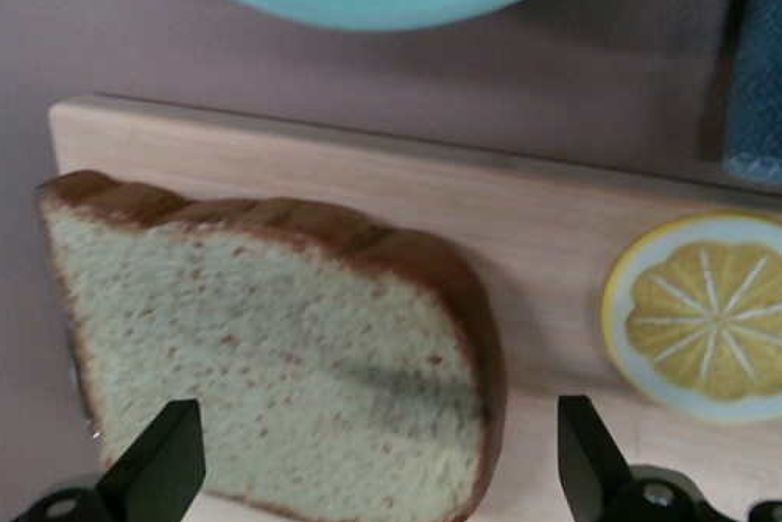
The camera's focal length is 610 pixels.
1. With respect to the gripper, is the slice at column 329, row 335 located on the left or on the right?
For the slice at column 329, row 335, it's left.
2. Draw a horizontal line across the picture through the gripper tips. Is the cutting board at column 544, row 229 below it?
No.
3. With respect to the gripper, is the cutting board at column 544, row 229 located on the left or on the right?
For the cutting board at column 544, row 229, it's right.
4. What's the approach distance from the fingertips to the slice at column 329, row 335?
0.7 centimeters ahead.
